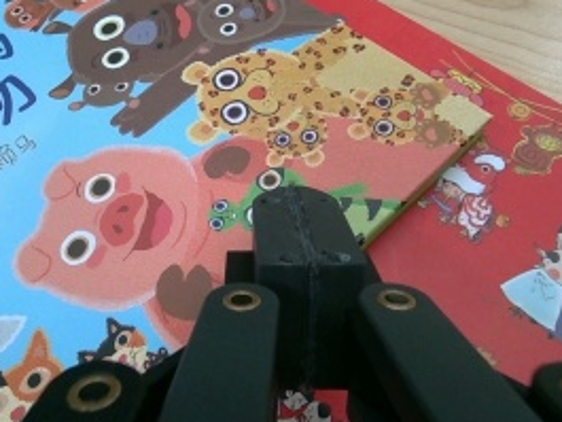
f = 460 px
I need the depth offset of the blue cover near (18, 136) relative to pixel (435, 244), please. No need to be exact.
22 millimeters
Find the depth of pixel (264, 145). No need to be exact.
134 millimeters
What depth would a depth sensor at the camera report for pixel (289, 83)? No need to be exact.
143 millimeters
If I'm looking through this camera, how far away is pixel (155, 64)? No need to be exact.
153 millimeters
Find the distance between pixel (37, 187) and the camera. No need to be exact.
135 millimeters
